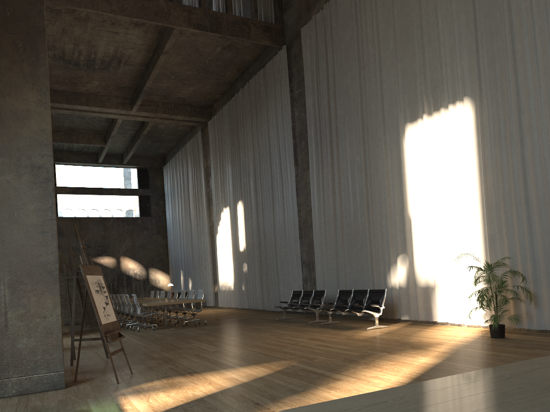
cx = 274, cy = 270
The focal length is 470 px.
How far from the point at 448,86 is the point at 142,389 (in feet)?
26.4

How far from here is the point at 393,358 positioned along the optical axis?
21.3 ft

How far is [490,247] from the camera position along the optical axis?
8.60 meters

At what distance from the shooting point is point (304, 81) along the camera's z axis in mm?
14214

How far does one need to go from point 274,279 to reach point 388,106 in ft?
24.6

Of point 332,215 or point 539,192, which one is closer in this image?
point 539,192

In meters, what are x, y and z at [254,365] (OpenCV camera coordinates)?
(-0.28, 1.35, 6.64)

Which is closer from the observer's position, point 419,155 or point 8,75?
point 8,75

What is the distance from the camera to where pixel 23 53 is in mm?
5813

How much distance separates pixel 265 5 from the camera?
1558 centimetres

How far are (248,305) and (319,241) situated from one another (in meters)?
5.90

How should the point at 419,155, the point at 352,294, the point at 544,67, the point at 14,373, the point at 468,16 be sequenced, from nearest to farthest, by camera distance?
1. the point at 14,373
2. the point at 544,67
3. the point at 468,16
4. the point at 419,155
5. the point at 352,294

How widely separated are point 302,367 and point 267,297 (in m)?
10.8

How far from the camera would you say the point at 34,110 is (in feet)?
19.2

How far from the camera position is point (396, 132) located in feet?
35.4

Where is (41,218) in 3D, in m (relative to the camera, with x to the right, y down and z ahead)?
(-2.88, -0.63, 5.82)

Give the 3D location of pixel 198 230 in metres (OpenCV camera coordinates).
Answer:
(-3.90, -2.01, 24.04)

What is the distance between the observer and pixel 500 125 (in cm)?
838

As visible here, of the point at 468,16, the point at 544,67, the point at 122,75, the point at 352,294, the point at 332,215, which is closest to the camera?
the point at 544,67

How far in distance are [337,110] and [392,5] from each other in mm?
2880

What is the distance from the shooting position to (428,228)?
10.0 metres

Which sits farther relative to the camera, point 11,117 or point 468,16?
point 468,16

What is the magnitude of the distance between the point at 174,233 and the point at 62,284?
20537 mm
